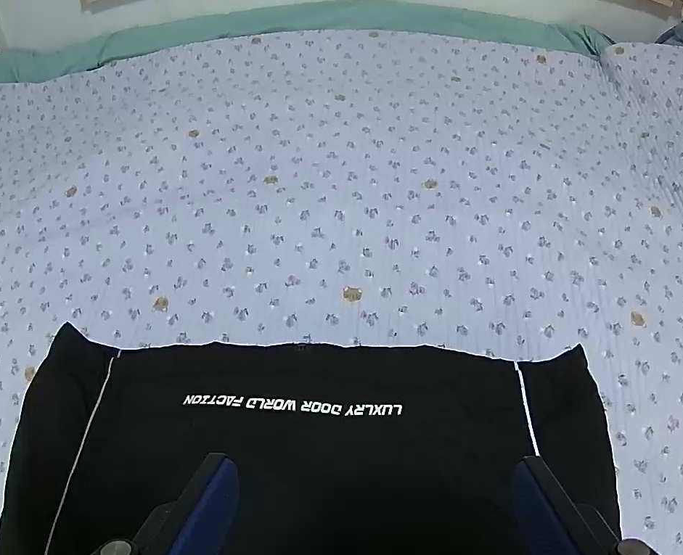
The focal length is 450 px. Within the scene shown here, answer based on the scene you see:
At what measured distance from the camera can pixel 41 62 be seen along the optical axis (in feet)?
3.023

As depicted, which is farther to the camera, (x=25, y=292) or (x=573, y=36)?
(x=573, y=36)

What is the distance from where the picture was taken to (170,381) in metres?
0.377

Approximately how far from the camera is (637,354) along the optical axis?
1.452 feet

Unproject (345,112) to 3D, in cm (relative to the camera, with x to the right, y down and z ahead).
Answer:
(0.4, -28.8, 74.0)

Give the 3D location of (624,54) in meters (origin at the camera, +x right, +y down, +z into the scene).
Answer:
(0.584, -0.514, 0.735)

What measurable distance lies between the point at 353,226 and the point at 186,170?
11.67 inches

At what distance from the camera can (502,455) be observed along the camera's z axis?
321mm

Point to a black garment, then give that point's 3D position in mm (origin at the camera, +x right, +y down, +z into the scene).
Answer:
[308, 514], at (-26, 168, 288)

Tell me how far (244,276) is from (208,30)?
2.378 ft

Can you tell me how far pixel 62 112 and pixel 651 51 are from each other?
1290 millimetres

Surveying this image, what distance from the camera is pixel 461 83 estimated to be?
2.594 feet

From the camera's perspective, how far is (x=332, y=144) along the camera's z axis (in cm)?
68.9

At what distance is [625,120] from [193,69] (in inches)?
34.86

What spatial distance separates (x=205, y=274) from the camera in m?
0.553

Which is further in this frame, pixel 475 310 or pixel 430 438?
pixel 475 310

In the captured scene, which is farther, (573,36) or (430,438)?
(573,36)

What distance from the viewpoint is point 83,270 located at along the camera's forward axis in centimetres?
56.2
